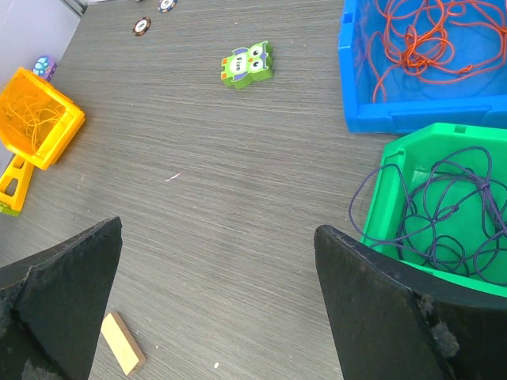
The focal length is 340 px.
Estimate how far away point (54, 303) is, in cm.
9.2
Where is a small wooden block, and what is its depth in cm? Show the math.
Location: (131, 358)
Edge pixels: (110, 349), (132, 336)
Size in pixels = sqrt((132 - 110)**2 + (349 - 336)**2) = 26 px
True size ~ 3.1 cm
Distance = focal length * true size / size in pixels = 340 * 3.1 / 26 = 40.5 cm
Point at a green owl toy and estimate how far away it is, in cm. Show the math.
Location: (247, 65)
Edge pixels: (221, 73), (271, 59)
Size in pixels = sqrt((271 - 221)**2 + (73 - 59)**2) = 52 px
True size ~ 7.0 cm
Distance = focal length * true size / size in pixels = 340 * 7.0 / 52 = 45.8 cm
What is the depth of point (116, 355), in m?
0.405
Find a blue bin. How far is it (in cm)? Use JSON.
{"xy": [504, 98], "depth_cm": 26.9}
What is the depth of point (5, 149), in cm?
75.1
